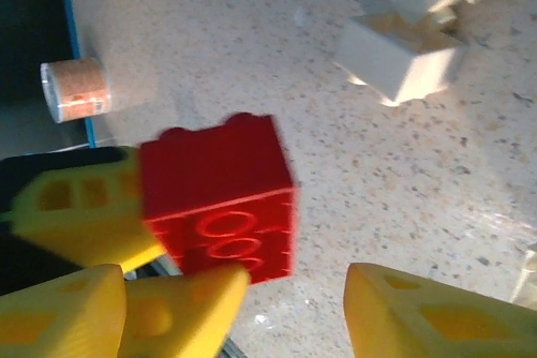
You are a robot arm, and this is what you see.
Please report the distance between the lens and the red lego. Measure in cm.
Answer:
8.5 centimetres
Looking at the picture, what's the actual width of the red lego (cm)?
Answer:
3.0 centimetres
